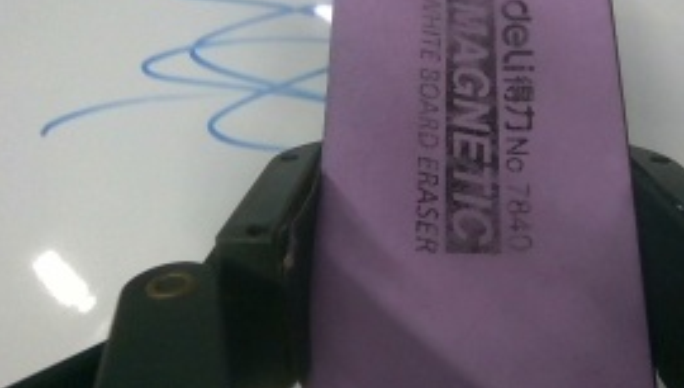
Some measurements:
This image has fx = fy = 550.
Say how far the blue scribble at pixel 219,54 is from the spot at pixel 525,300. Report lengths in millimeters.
114 millimetres.
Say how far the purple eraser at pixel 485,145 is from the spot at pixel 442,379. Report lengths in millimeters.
35 millimetres.
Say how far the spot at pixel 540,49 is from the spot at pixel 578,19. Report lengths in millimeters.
9 millimetres.
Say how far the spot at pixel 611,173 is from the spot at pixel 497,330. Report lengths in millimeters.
29 millimetres.
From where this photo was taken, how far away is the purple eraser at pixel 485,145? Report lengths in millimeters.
83 millimetres.
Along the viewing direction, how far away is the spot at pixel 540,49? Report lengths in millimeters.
85 millimetres.
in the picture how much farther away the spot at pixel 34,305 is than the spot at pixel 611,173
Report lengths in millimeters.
67 millimetres.
